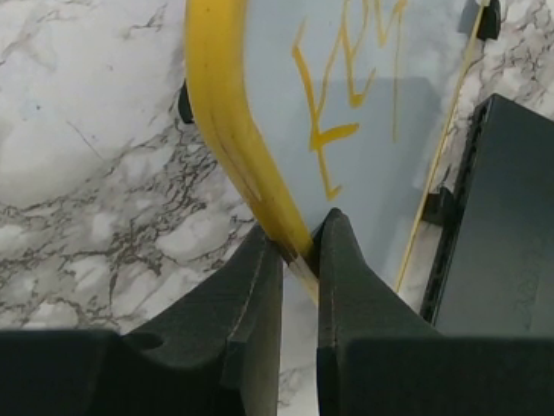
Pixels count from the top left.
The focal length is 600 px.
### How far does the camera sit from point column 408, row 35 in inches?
7.2

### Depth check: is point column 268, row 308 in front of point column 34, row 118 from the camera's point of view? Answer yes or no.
Yes

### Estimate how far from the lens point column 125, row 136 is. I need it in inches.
13.0

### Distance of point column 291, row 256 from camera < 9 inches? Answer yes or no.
Yes

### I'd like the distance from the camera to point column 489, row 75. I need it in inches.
15.4

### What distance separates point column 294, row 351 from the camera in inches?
12.7

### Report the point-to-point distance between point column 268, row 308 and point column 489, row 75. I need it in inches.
13.8

